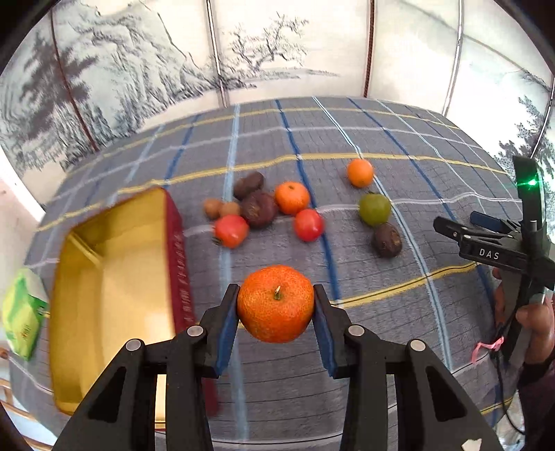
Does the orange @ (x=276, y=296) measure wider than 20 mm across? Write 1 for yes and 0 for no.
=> 1
